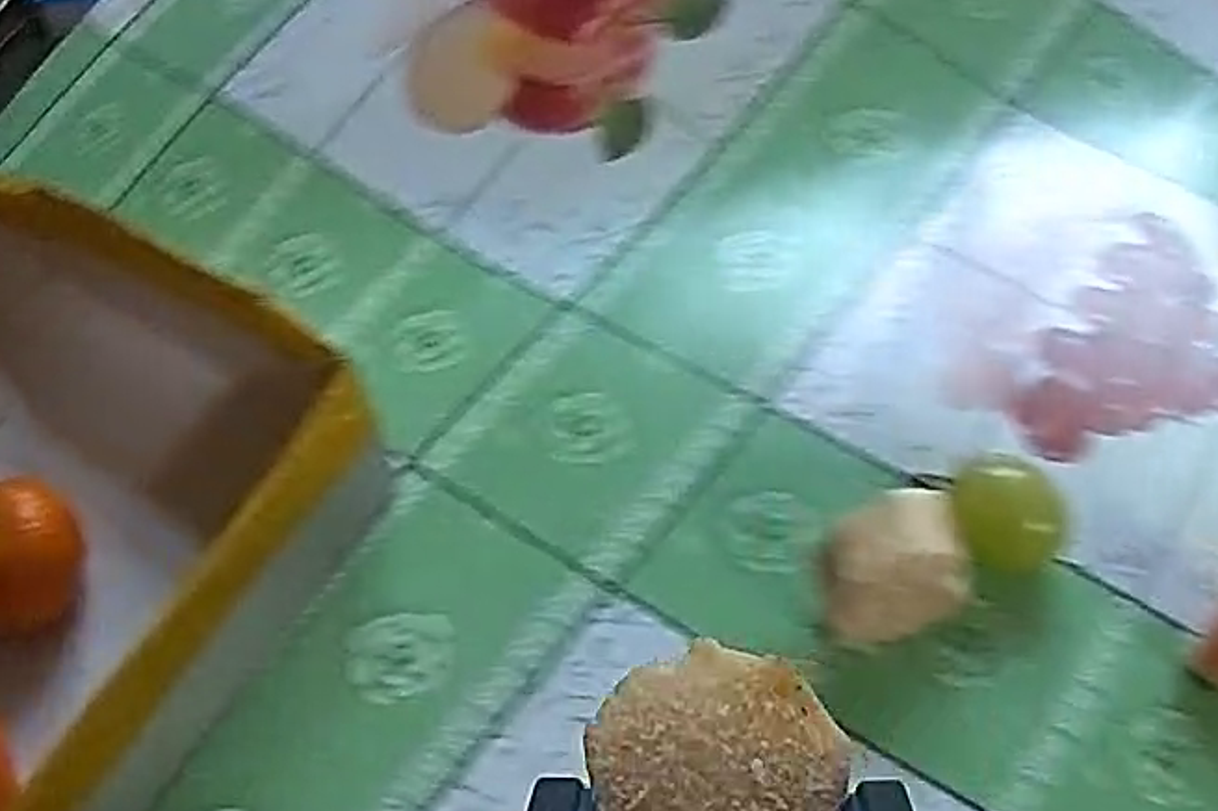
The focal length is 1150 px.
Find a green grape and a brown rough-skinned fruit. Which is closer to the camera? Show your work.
Green grape: at (1009, 514), depth ~ 22.9 cm
Brown rough-skinned fruit: at (721, 789), depth ~ 11.7 cm
Comparison: 11.7 < 22.9
Closer: brown rough-skinned fruit
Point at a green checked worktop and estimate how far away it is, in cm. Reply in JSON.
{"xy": [1061, 84], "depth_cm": 32.2}
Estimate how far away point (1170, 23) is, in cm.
33.2
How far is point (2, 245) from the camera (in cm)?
29.7
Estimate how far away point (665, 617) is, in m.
0.242
